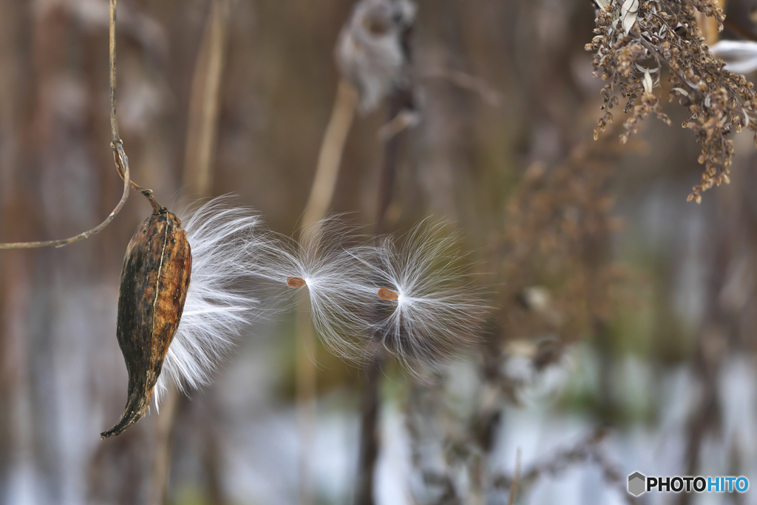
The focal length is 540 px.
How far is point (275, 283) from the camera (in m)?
0.307
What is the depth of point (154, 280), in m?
0.224
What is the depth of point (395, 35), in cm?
33.1
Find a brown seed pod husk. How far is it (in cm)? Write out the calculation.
Pixel: (150, 306)
Edges: (123, 431), (165, 211)
Size in the image = sqrt((165 - 123)^2 + (431 - 211)^2) = 224 px
Physical size ≈ 9.5 cm
Distance from the camera = focal length * physical size / size in the image = 540 * 9.5 / 224 = 22.9 cm
